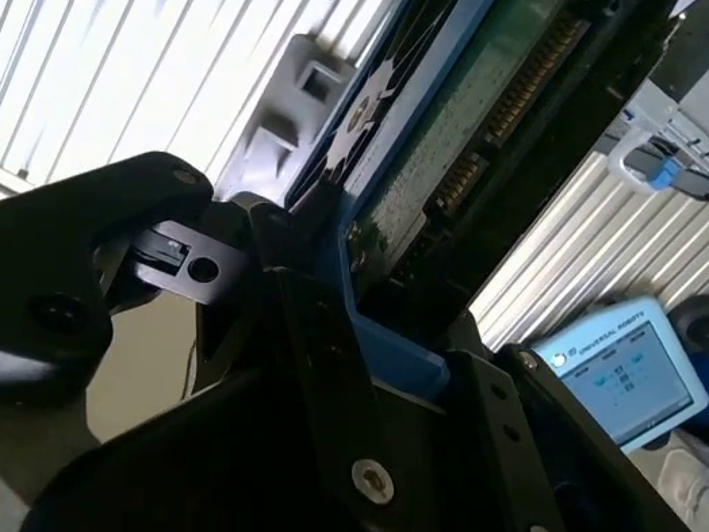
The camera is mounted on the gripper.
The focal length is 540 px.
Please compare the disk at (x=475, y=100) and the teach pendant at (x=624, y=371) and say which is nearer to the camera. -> the disk
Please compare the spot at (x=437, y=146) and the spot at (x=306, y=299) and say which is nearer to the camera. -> the spot at (x=306, y=299)
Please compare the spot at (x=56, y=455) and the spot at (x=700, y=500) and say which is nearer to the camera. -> the spot at (x=56, y=455)
